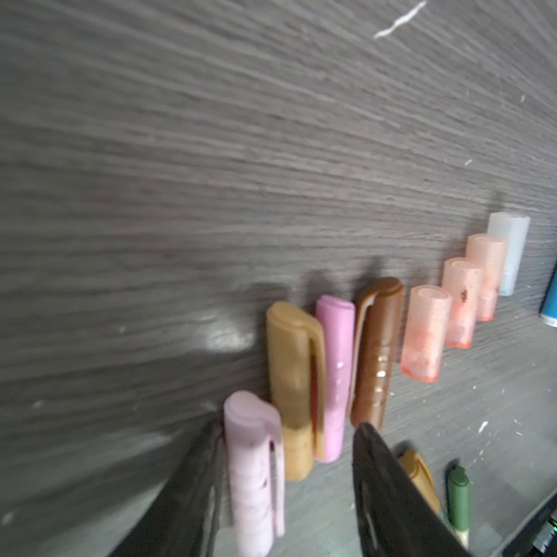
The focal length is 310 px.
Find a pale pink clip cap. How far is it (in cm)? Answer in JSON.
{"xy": [253, 472], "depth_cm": 9.2}
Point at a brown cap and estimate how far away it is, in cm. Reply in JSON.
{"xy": [375, 347], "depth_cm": 11.1}
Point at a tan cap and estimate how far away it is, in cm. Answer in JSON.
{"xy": [292, 375], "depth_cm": 9.1}
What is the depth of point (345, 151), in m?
0.094
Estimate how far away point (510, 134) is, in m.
0.139
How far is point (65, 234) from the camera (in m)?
0.063
